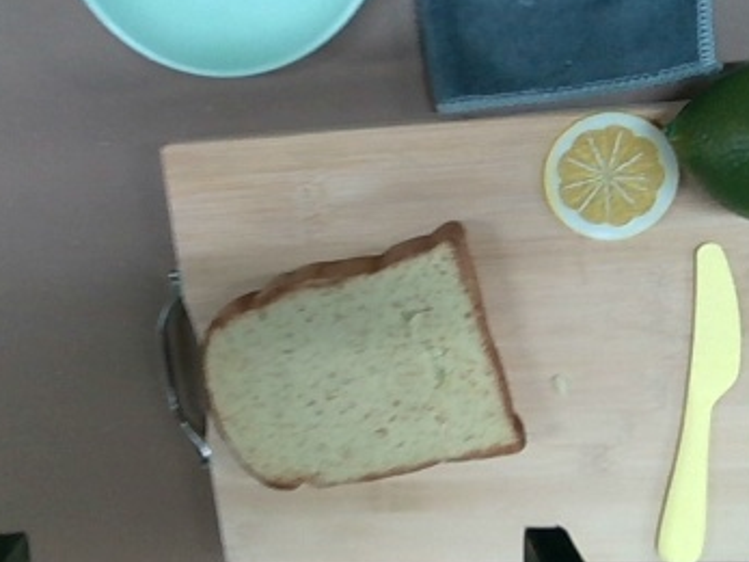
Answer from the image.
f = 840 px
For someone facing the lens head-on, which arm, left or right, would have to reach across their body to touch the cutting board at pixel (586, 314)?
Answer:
Right.
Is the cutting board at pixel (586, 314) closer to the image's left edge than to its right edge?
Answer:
No.
